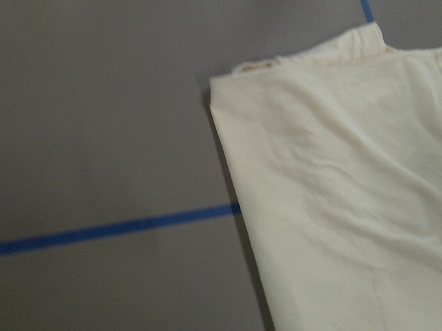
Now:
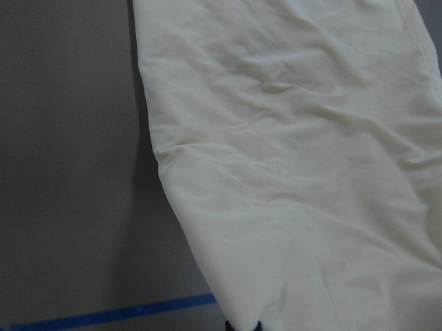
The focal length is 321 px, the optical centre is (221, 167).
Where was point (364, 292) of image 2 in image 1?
out of view
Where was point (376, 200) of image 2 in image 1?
out of view
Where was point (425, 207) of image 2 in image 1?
out of view
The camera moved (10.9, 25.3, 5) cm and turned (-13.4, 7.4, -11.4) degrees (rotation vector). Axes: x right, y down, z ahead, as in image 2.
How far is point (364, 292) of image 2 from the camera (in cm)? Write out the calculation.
In image 1: out of view, so can't triangulate
Depth: about 28.3 cm
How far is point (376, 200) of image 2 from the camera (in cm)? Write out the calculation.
In image 1: out of view, so can't triangulate
Depth: about 31.2 cm
